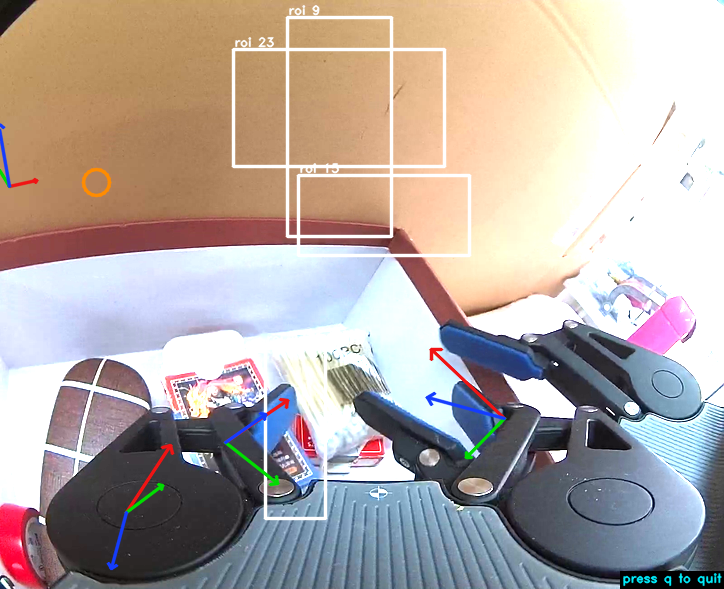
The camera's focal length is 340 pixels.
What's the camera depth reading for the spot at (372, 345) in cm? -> 23.4 centimetres
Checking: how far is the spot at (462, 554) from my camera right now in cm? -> 4.2 centimetres
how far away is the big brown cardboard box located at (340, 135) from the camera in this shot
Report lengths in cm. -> 14.6 centimetres
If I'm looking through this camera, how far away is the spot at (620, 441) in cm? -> 6.7 centimetres
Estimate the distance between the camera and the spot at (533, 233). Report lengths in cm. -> 34.5 centimetres
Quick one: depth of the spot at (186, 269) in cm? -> 15.0 centimetres
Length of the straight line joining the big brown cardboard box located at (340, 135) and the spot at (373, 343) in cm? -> 13.8 centimetres
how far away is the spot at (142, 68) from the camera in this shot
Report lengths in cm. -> 7.4 centimetres
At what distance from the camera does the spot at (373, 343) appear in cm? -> 23.2 centimetres
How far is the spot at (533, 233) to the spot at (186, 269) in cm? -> 34.1 centimetres
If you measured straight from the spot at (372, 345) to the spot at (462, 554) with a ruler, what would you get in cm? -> 19.2 centimetres
